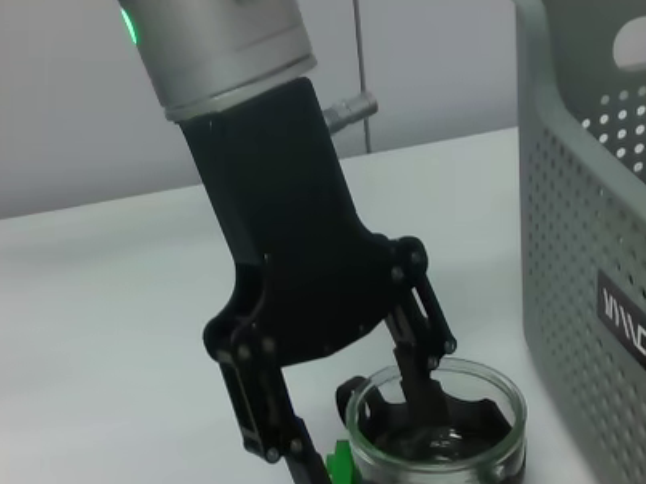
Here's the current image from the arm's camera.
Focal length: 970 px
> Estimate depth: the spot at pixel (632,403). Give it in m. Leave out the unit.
0.357
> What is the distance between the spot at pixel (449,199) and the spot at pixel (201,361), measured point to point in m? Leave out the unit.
0.224
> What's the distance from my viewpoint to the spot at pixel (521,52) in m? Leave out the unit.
0.416
